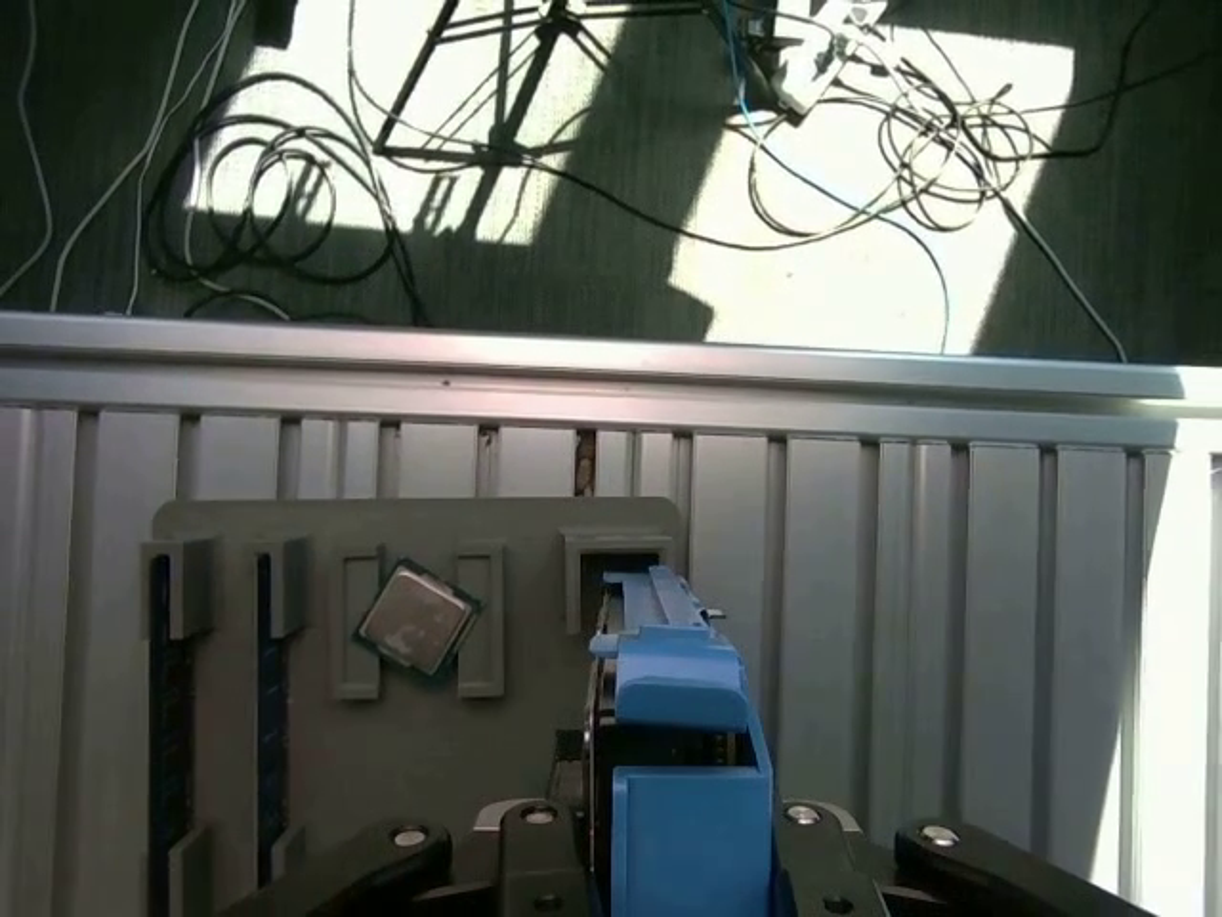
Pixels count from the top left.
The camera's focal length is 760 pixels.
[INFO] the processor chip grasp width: 3.7 centimetres
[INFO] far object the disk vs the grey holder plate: the grey holder plate
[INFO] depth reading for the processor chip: 28.6 centimetres
